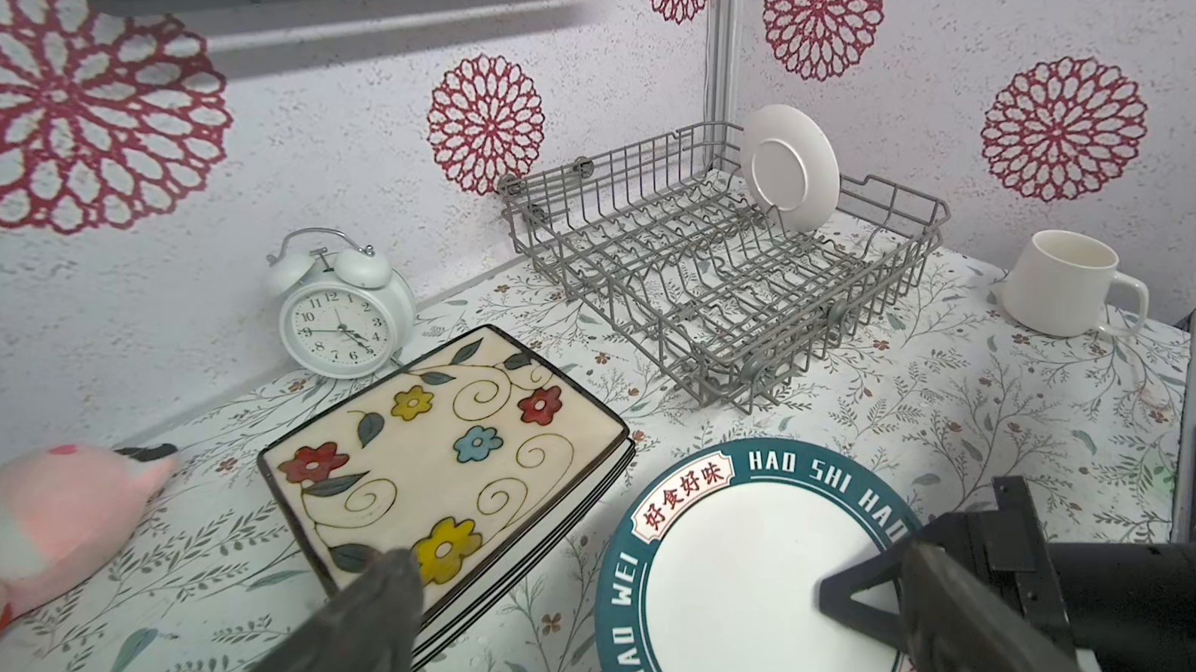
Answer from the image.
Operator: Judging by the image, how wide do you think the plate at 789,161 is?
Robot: 0.128 m
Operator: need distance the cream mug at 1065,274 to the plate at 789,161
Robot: 0.339 m
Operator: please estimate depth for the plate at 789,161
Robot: 0.687 m
